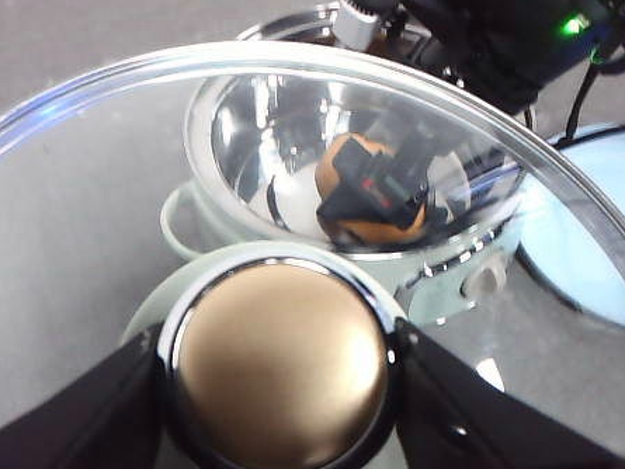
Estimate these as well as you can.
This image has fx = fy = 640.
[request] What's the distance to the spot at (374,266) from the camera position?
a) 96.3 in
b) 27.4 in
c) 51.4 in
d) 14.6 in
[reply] d) 14.6 in
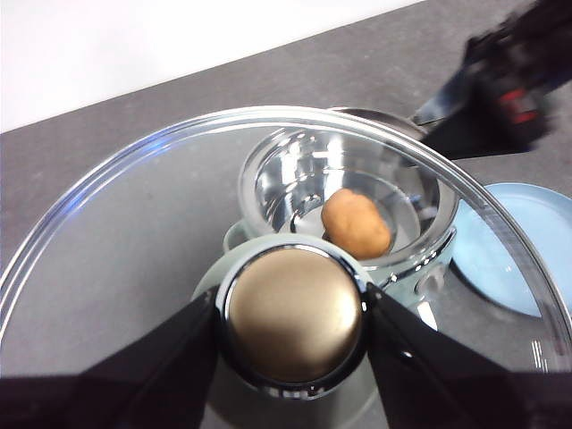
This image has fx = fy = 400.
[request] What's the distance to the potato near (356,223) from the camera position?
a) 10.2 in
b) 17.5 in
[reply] b) 17.5 in
